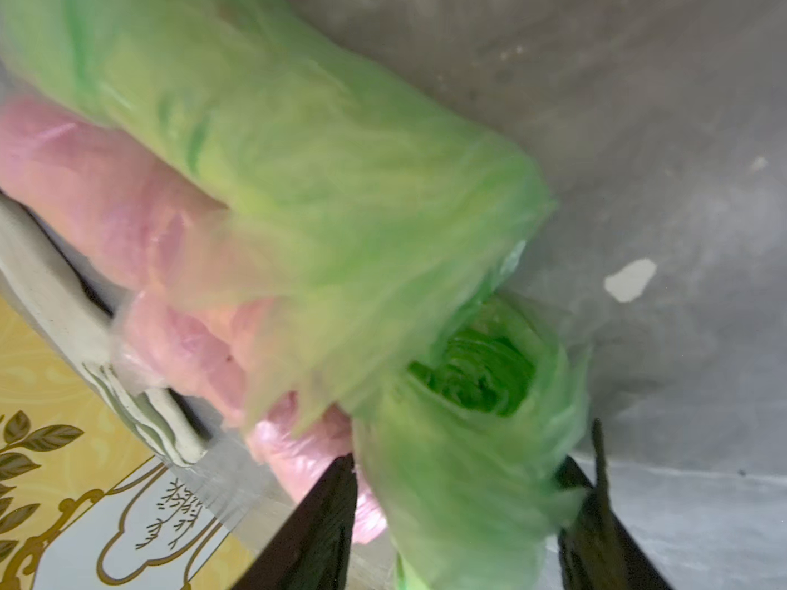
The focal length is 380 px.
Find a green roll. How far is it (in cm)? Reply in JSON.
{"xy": [477, 447], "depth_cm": 7.1}
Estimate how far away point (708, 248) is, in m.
0.07
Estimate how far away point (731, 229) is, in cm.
6.3
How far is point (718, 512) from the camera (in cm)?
9.1
